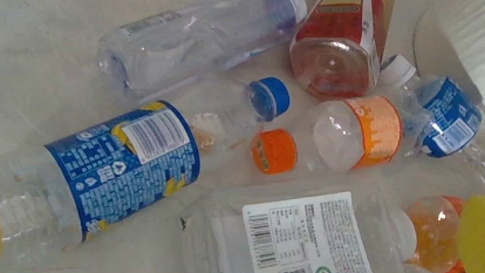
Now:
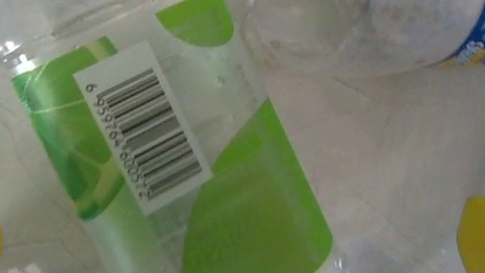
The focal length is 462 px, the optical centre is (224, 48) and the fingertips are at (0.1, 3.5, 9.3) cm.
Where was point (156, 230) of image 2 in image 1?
out of view
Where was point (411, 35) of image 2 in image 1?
[47, 241]
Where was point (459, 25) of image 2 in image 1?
[72, 220]
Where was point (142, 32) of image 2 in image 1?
out of view
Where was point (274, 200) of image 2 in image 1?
out of view
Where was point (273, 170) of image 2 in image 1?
out of view
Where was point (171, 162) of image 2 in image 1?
out of view
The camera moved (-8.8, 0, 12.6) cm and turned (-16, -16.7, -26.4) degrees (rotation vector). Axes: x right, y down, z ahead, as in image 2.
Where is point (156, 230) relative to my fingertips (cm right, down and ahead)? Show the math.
Match in image 1: out of view, so can't triangulate
Depth ≈ 9.7 cm
Right of the camera = (x − centre x) × depth ÷ focal length = (156 − 224) × 9.7 ÷ 462 = -1.4 cm
Down from the camera = (y − centre y) × depth ÷ focal length = (230 − 48) × 9.7 ÷ 462 = 3.8 cm
From the fingertips = (right, down, depth) − fingertips = (-1.4, 3.8, 9.7) − (0.1, 3.5, 9.3) = (-1.5, 0.3, 0.4) cm
If I closed now, would that point be between the fingertips? yes
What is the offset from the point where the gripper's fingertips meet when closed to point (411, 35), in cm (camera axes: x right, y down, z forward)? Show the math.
Match in image 1: (47, 241)
Lens distortion: small
Corrected for the turn = (47, 241) rotated by (16, 16.7, 26.4) degrees = (161, 40)
Disparity in x = 161 − 411 = -250 px
Pixels from centre = 161 − 224 = -63 px
Depth = (focal length × move right − pixels from centre × move ahead) ÷ disparity = (462 × (-8.8) − (-63) × 12.6) ÷ (-250) = (-4065.6 − (-793.8)) ÷ (-250) = -3271.8 ÷ (-250) = 13.1 cm
Right of the camera = (x − centre x) × depth ÷ focal length = (411 − 224) × 13.1 ÷ 462 = 5.3 cm
Down from the camera = (y − centre y) × depth ÷ focal length = (35 − 48) × 13.1 ÷ 462 = -0.4 cm
From the fingertips = (right, down, depth) − fingertips = (5.3, -0.4, 13.1) − (0.1, 3.5, 9.3) = (5.2, -3.9, 3.8) cm
If I closed now, would that point be between the fingertips? no
